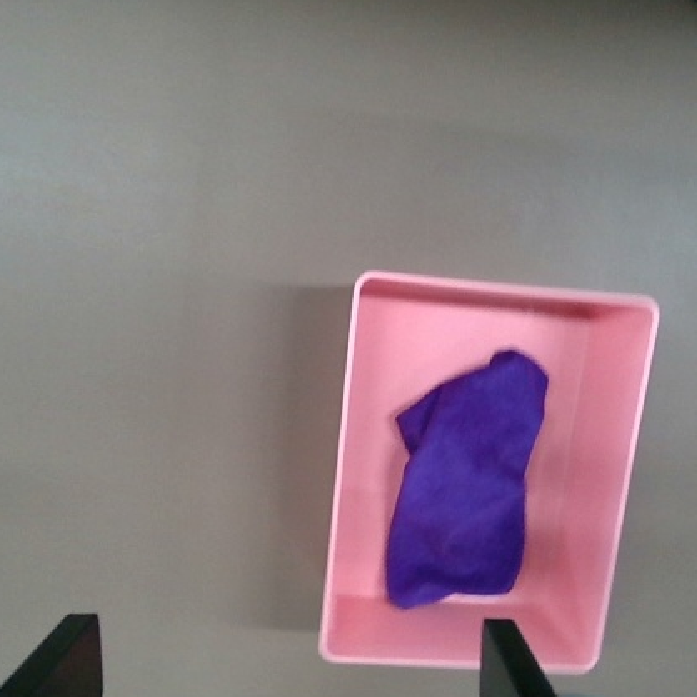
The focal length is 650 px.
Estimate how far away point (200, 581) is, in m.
0.62
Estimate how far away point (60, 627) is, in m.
0.14
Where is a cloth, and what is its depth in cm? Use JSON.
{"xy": [457, 532], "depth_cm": 60.3}
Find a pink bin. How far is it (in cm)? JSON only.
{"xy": [424, 329], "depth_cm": 59.0}
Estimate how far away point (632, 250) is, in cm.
59.1
